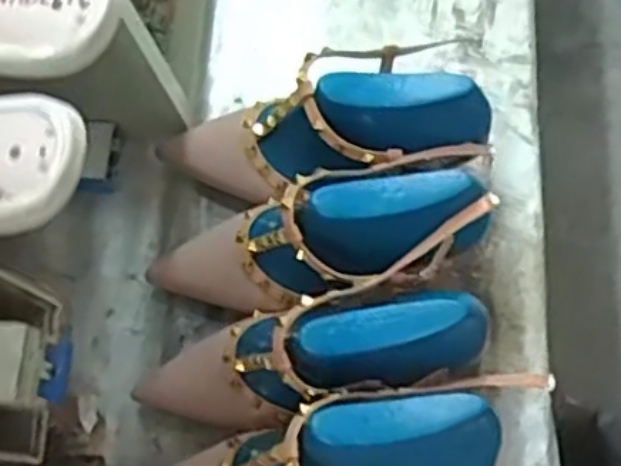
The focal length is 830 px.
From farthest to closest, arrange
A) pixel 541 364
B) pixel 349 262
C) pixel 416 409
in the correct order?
pixel 541 364 > pixel 349 262 > pixel 416 409

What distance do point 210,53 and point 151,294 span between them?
21.3 cm

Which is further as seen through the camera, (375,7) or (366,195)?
(375,7)

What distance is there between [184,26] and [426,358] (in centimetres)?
36.3

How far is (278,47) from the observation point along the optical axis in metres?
0.714

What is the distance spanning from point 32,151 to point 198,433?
0.353m

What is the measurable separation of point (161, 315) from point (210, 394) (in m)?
0.094

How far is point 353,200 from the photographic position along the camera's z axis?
0.528m

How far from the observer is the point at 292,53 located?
2.339 feet

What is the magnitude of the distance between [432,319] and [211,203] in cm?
24.0

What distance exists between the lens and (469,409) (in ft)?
1.617

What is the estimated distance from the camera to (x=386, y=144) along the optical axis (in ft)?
1.888

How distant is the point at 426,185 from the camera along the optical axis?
532 millimetres

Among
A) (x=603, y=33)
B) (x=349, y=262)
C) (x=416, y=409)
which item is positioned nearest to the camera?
(x=416, y=409)

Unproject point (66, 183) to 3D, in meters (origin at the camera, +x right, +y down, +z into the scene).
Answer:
(-0.087, -0.018, 0.304)

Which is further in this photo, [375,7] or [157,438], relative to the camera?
[375,7]

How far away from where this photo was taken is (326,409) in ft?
1.634

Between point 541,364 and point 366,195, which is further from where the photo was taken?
point 541,364

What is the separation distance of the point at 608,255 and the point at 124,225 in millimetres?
872

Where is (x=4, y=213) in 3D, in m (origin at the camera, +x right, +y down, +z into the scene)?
(-0.107, -0.007, 0.299)

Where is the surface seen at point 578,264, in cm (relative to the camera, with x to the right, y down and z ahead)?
(42.3, 4.9, 128.3)

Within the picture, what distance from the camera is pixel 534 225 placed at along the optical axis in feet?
2.159

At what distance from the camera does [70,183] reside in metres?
0.304
